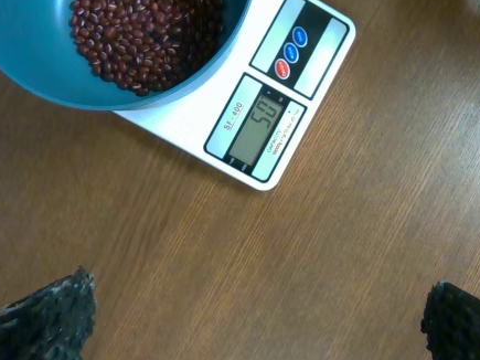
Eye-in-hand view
sideways offset the scale at (236, 119) vs gripper
left: 2.2 centimetres

what correction lines the end effector up with the blue TARE button at (300, 36)? horizontal and vertical
right: 2.7 centimetres, up: 4.4 centimetres

Give me the side offset to the bowl at (16, 1), measured from the fingertips.
left: 16.0 centimetres

